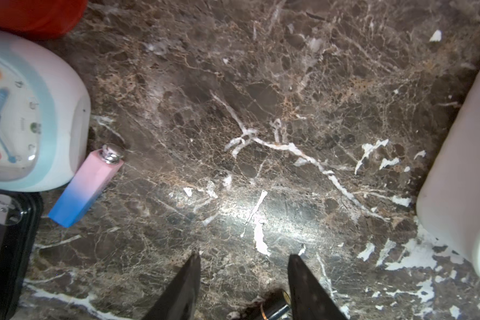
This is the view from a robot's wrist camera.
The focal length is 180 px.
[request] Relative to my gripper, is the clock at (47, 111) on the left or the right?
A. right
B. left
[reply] B
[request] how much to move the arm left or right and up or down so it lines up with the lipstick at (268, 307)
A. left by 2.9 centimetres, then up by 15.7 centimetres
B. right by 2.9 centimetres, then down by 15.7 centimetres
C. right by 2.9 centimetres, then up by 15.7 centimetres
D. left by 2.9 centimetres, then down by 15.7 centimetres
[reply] B
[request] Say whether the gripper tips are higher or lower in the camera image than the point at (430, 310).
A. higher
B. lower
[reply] A
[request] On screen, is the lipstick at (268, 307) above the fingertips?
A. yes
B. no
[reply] B
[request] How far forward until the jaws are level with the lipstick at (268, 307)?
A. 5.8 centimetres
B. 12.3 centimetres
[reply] A
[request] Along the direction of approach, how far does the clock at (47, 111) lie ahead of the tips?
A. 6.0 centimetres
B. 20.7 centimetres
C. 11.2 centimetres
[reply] A
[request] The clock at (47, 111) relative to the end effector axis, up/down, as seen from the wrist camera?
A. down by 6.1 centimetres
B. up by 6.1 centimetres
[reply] B
